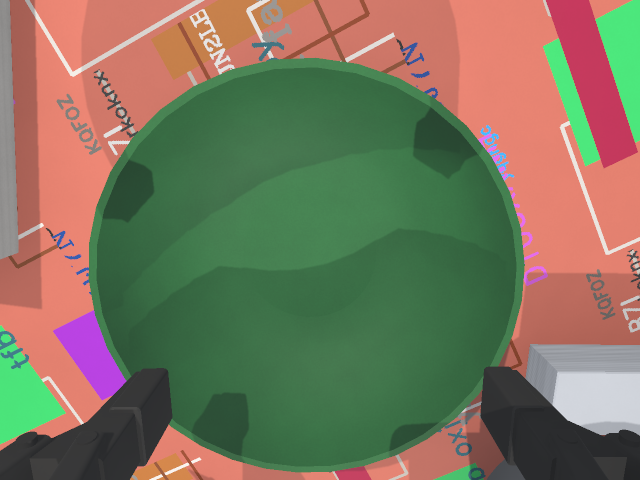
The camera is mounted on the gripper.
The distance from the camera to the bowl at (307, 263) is twenty-one centimetres.
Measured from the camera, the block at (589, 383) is twenty centimetres away.
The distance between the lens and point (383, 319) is twenty-one centimetres.
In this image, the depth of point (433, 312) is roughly twenty centimetres.
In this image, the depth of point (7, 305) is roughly twenty-two centimetres.
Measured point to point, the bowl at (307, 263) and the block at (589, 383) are fourteen centimetres apart.
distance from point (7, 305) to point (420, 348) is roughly twenty-one centimetres
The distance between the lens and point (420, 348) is twenty centimetres.
